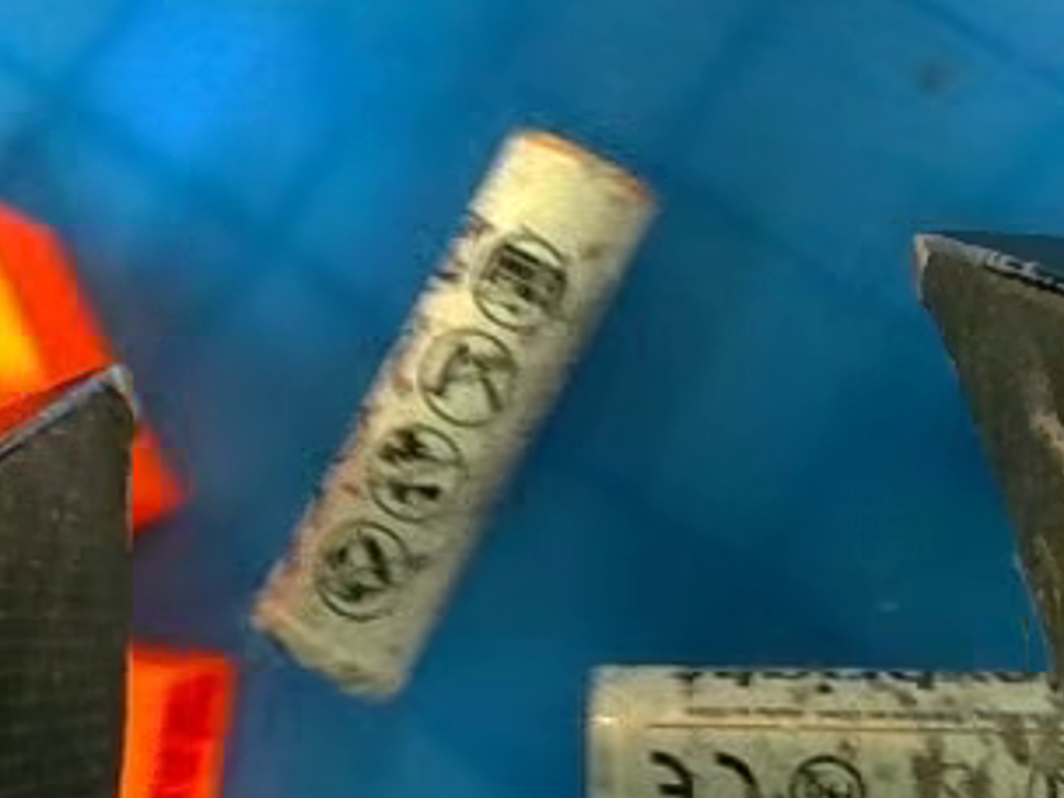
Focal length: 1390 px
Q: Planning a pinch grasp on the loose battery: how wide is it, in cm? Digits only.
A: 1.4
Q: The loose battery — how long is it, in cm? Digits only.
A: 5.0
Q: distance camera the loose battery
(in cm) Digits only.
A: 11.7
